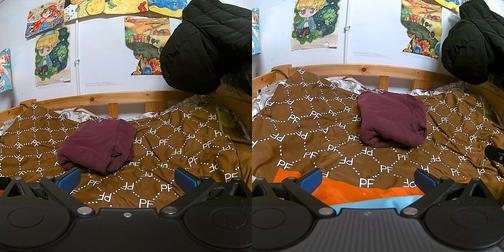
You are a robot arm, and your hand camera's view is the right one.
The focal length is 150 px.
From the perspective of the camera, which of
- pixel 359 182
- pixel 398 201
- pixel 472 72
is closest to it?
pixel 398 201

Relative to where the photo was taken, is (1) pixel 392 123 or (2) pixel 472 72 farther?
(2) pixel 472 72

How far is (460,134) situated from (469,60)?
0.958ft

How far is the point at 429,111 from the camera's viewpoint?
1.776 feet

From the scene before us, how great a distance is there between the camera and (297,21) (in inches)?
19.70

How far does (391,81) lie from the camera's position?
0.711 metres

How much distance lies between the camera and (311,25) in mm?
531

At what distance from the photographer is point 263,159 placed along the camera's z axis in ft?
0.677

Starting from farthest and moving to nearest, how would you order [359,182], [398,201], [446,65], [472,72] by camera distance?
[446,65] → [472,72] → [359,182] → [398,201]

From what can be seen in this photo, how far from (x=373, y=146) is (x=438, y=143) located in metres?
0.212

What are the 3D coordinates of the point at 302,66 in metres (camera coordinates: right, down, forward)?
(-0.378, -0.312, 0.620)

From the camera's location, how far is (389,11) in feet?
1.874

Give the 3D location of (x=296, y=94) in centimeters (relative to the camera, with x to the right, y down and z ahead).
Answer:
(-25.5, -10.2, 39.8)

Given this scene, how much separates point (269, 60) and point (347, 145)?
0.667m

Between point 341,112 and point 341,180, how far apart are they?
27.4 centimetres

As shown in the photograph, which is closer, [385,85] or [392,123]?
[392,123]

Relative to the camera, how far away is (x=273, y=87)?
1.405ft

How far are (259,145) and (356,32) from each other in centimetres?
65.2

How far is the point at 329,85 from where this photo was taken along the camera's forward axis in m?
0.539

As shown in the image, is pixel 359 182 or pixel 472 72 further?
pixel 472 72

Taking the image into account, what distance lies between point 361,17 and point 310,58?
33.0 centimetres

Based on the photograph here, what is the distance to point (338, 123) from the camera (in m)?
0.440

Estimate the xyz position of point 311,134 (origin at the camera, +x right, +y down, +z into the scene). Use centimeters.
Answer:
(-17.2, 1.9, 34.6)
